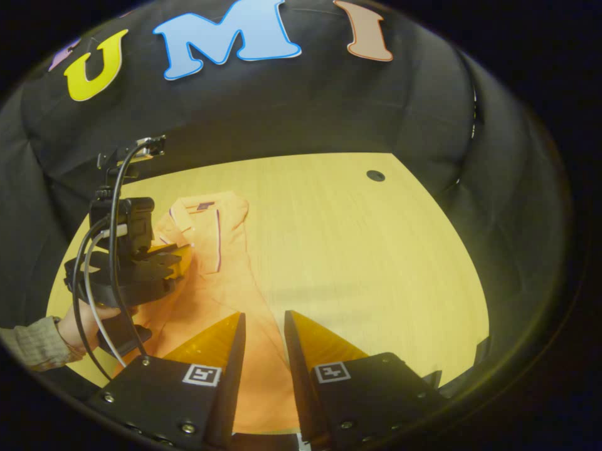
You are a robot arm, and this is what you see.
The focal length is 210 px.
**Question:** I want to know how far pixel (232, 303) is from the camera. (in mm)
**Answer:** 270 millimetres

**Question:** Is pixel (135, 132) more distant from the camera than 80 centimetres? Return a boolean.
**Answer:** False

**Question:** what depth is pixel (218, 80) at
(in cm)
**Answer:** 35.5 centimetres

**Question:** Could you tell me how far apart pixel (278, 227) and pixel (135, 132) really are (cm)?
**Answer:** 56.5 centimetres

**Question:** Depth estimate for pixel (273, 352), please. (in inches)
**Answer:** 8.9 inches

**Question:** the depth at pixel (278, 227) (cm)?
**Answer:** 39.9 centimetres

